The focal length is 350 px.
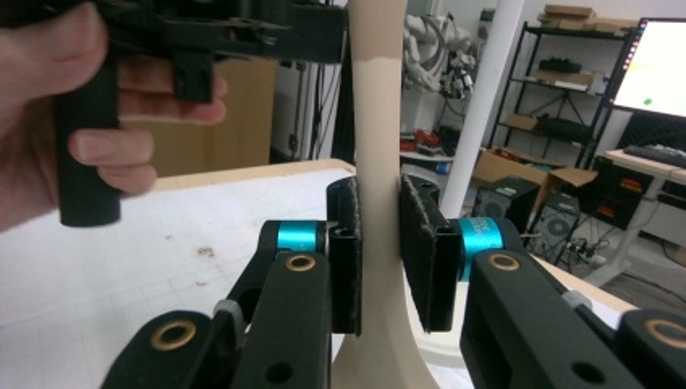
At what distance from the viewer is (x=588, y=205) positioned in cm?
238.5

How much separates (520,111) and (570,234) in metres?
1.92

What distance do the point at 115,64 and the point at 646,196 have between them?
6.579 ft

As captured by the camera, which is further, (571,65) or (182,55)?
(571,65)

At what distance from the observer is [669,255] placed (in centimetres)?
201.3

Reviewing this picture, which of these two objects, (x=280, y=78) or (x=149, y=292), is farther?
(x=280, y=78)

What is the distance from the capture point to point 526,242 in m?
1.65

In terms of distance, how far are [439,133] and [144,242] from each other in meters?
3.14

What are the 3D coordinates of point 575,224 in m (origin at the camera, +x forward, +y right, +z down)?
(1.523, 1.013, 0.133)

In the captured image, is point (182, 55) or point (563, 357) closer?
point (563, 357)

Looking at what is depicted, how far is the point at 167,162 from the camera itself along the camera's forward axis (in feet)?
5.38

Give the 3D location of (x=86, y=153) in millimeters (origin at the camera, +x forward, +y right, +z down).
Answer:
(157, -115, -18)

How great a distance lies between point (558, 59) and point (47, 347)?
3.32 m

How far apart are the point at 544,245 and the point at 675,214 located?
529 millimetres

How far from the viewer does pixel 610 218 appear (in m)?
2.28

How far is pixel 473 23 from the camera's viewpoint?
300.6 centimetres

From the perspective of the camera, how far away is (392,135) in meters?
0.09

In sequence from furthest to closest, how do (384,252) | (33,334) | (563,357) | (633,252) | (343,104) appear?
(633,252)
(343,104)
(33,334)
(384,252)
(563,357)

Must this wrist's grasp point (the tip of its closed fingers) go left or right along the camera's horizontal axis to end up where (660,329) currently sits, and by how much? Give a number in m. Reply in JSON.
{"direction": "right", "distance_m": 0.036}

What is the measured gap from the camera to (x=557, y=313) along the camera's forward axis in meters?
0.05

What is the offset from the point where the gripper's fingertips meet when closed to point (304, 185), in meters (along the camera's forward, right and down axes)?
(0.484, -0.073, -0.021)

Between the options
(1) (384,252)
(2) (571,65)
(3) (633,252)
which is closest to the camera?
(1) (384,252)

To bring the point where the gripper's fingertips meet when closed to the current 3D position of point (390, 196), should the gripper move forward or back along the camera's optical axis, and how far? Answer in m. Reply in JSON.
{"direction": "back", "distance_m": 0.023}

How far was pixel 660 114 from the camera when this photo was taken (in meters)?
1.43

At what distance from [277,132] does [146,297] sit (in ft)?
7.19

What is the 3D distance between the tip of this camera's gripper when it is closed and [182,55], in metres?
0.12

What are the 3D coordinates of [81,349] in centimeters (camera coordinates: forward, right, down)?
(25.1, -18.8, 11.2)
